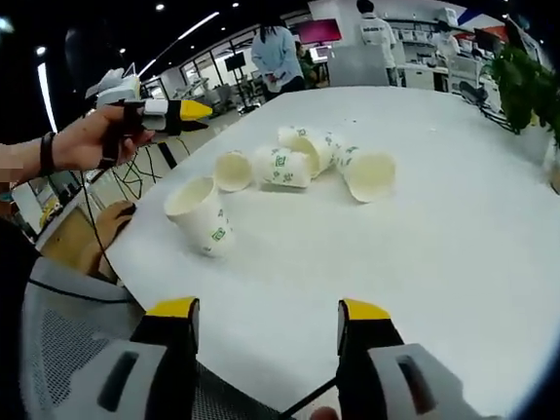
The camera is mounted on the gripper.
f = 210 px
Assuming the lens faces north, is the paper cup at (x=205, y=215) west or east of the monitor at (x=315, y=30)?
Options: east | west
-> west
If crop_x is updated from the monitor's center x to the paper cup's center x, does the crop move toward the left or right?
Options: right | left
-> left
